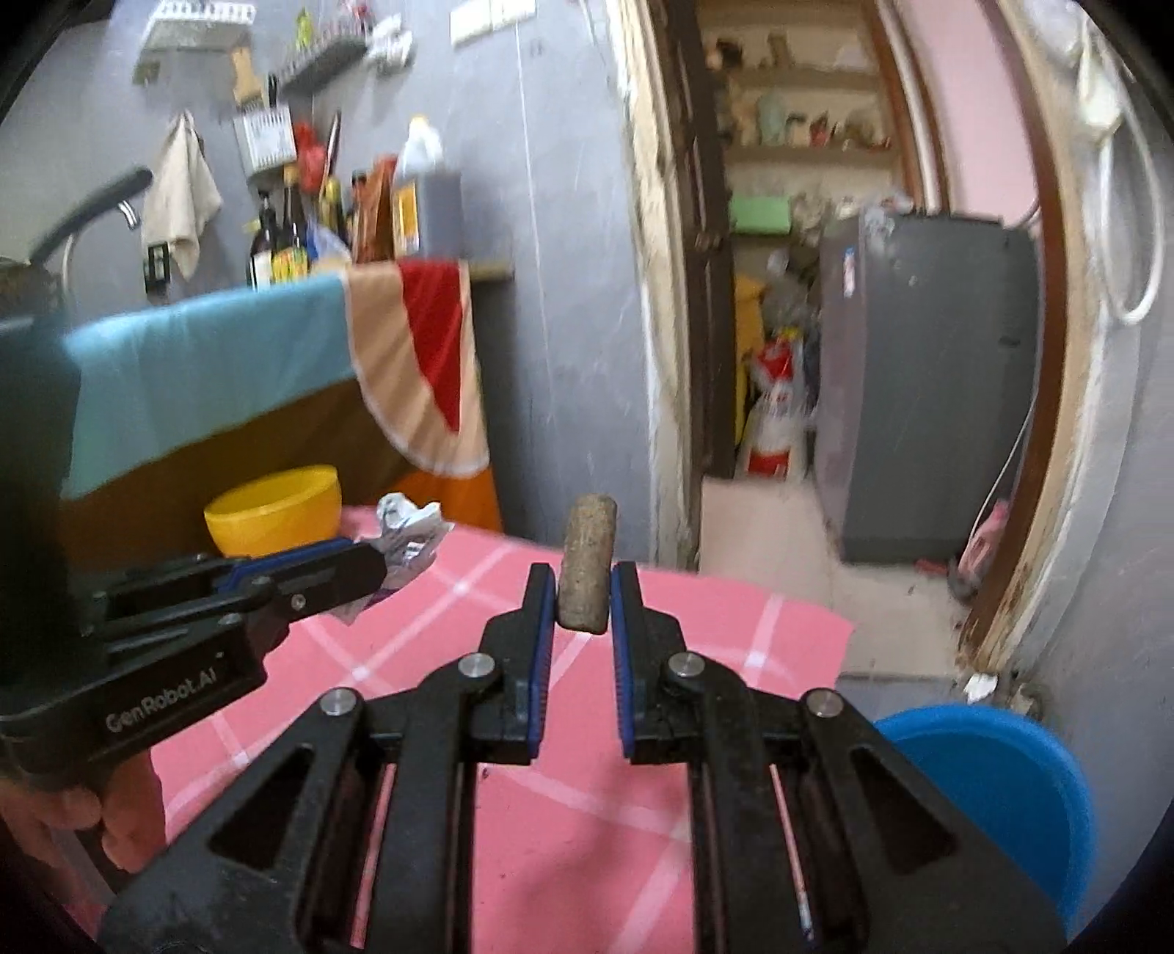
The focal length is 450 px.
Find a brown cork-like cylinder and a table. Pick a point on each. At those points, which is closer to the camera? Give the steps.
Brown cork-like cylinder: at (588, 573), depth ≈ 11.4 cm
Table: at (588, 808), depth ≈ 14.8 cm
Compare the depths: 11.4 < 14.8
Answer: brown cork-like cylinder
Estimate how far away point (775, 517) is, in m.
1.245
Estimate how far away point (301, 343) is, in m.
0.360
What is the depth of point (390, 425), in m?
0.492
